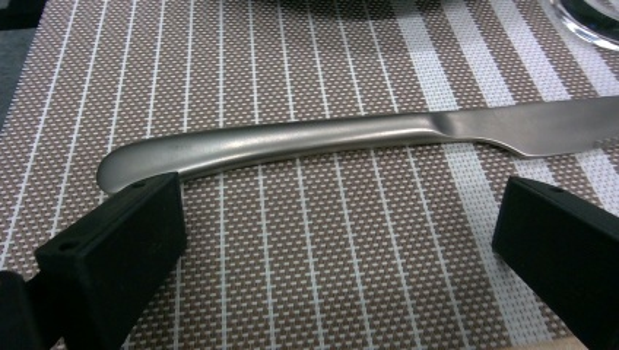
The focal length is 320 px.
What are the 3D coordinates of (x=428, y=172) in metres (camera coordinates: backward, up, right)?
(-0.106, 0.001, 0.040)

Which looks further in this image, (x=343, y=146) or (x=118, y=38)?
(x=118, y=38)

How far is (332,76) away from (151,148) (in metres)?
0.070

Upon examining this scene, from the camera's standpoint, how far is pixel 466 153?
4.30 inches

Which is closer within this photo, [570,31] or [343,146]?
[343,146]

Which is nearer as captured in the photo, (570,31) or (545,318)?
(545,318)

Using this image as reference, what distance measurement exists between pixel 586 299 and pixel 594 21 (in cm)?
13.5

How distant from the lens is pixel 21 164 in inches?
4.15

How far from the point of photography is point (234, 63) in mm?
126

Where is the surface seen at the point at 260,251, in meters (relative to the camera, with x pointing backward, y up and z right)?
(-0.094, -0.023, -0.015)

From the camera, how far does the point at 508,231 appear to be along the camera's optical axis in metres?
0.080

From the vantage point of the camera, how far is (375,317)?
87mm

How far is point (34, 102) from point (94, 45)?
0.105ft

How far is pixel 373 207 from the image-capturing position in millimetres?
100

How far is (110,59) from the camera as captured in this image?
12.6 centimetres

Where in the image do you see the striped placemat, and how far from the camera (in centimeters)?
[307,59], 12.7 centimeters

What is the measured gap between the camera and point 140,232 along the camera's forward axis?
0.067 m

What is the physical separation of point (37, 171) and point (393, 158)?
11.9 cm
